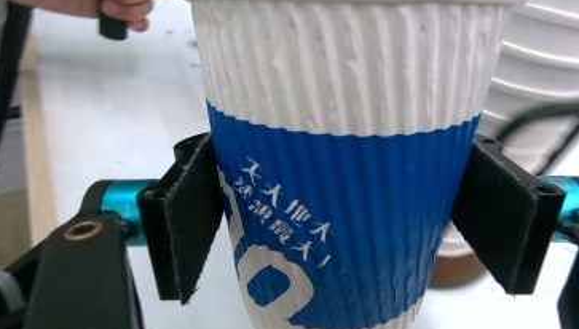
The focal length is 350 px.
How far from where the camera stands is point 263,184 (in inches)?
2.97

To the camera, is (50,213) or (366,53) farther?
(50,213)

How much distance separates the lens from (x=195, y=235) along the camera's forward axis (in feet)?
0.28

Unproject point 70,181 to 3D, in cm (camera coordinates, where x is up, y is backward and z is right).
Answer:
(-1.2, -24.9, -15.3)

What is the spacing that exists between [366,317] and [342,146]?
4.9 cm

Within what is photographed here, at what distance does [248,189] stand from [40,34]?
460mm

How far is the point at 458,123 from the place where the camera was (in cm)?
7.0

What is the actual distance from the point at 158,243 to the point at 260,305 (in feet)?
0.12

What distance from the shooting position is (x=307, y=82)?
0.06 metres

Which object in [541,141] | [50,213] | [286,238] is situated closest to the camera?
[286,238]

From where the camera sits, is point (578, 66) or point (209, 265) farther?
point (209, 265)

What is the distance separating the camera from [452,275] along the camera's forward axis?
0.20 m

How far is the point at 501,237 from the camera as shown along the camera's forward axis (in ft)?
0.26

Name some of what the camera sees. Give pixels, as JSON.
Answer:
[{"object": "blue band", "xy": [335, 222]}]

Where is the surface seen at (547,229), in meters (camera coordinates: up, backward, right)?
(-0.014, -0.071, 0.055)

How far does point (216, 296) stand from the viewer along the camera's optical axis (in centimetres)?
19.3

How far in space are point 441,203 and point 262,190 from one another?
42mm

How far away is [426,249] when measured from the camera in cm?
8.6
